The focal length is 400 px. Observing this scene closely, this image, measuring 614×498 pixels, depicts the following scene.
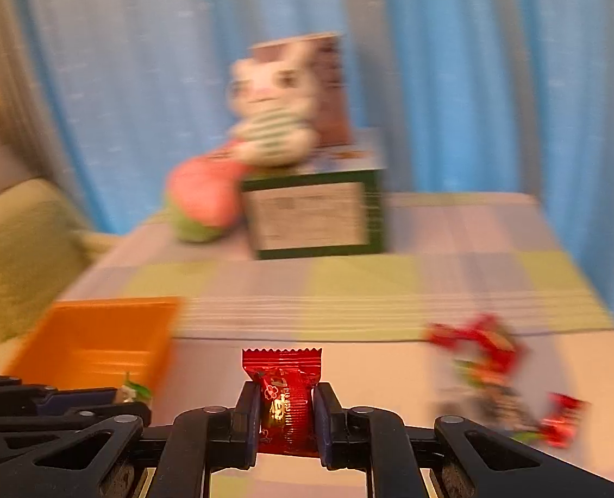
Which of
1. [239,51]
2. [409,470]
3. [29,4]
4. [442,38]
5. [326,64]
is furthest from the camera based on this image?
[29,4]

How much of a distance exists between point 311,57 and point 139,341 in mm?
473

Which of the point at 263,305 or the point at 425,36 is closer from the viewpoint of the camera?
the point at 263,305

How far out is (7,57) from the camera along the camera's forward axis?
3.763ft

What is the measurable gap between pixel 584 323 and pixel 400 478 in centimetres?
45.7

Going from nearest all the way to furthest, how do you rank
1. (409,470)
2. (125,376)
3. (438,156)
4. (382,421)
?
1. (409,470)
2. (382,421)
3. (125,376)
4. (438,156)

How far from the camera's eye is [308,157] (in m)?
0.62

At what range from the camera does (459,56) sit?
719mm

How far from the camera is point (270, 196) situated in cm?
57.1

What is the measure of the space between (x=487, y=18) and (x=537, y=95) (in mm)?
170

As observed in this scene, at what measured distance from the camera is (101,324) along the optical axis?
0.47 m

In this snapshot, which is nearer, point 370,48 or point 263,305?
point 263,305

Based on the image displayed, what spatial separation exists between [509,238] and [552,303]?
16.7cm

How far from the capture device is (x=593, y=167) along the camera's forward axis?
67.8cm

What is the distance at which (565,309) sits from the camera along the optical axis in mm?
421

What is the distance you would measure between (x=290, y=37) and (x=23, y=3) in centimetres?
115.0

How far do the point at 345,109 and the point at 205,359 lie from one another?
43.7 cm

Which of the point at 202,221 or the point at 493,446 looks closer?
the point at 493,446

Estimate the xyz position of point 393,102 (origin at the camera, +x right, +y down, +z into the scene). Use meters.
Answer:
(0.163, -0.280, 0.727)

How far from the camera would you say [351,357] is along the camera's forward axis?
0.42 m

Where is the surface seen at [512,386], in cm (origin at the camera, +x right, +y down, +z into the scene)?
(20.2, 12.8, 34.4)

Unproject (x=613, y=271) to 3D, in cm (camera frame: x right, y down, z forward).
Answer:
(67.1, 2.6, 70.5)

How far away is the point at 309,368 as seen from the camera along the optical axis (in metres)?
0.14
